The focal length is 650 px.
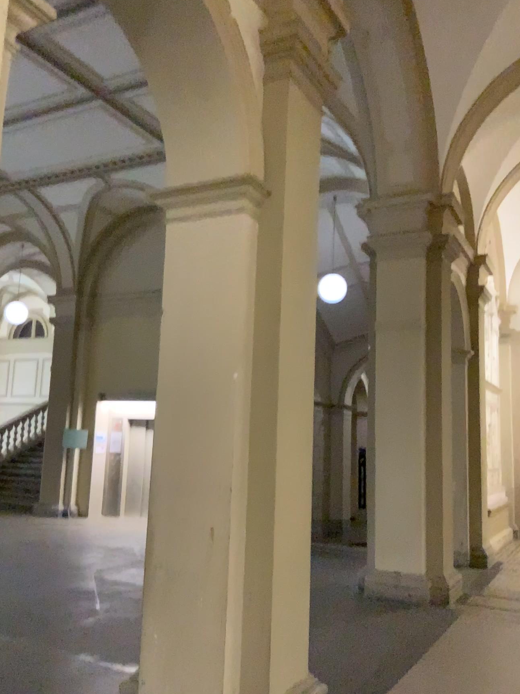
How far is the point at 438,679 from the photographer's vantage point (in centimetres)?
449

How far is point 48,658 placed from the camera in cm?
450

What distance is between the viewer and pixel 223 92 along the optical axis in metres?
3.85

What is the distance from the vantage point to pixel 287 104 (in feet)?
13.9

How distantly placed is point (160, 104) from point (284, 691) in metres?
3.60

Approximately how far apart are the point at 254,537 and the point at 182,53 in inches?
112

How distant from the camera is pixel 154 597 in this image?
3736mm

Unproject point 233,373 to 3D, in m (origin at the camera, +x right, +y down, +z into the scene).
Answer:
(-0.15, 0.16, 3.74)

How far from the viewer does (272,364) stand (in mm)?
3952

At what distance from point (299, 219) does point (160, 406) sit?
1501mm

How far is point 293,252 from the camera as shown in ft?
13.7

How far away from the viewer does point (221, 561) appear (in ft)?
11.7

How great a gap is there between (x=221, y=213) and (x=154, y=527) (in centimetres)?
192

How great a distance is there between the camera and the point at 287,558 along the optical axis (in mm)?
3940

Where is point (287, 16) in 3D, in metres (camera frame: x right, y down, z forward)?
(0.18, -2.12, 4.17)

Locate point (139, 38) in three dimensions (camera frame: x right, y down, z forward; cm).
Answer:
(-71, -183, 383)

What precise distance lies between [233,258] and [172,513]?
1537mm

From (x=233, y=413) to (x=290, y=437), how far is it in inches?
19.8
